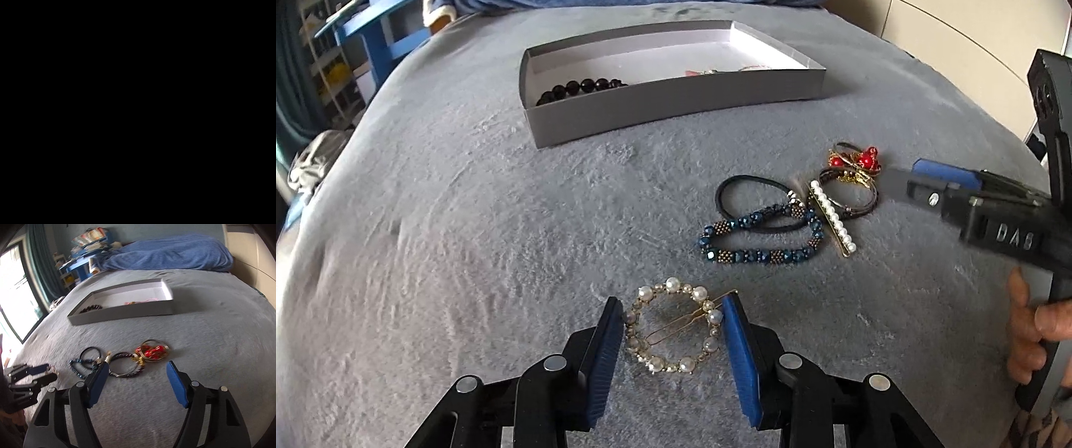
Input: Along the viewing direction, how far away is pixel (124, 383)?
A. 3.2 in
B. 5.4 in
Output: B
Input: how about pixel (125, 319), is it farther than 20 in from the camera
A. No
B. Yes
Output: A
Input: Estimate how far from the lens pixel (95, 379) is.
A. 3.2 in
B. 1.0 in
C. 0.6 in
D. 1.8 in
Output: A
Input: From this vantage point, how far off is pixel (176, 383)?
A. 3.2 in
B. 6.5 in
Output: A
